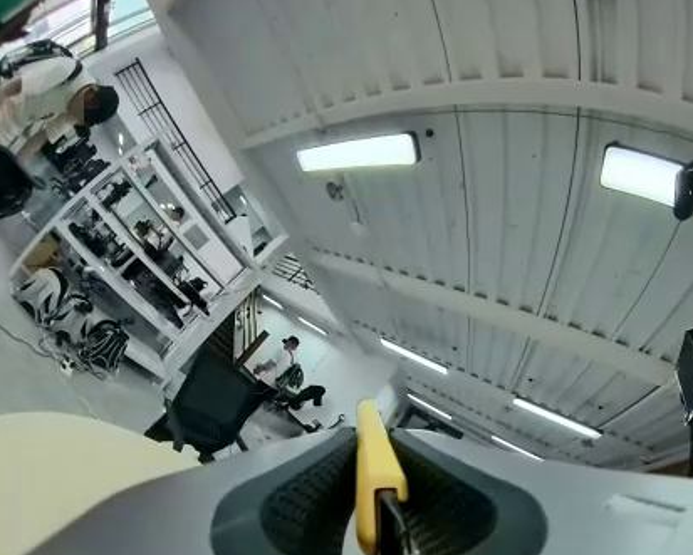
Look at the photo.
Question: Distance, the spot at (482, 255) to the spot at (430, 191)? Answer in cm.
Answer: My estimate is 70.9 cm.

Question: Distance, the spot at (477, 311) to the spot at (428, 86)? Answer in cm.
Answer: My estimate is 198.8 cm.

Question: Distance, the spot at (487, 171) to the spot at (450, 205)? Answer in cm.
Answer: My estimate is 43.7 cm.

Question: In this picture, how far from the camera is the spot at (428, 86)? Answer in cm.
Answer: Depth: 122.8 cm.

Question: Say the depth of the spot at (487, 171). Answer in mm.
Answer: Depth: 1510 mm.

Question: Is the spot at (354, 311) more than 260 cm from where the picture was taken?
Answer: yes

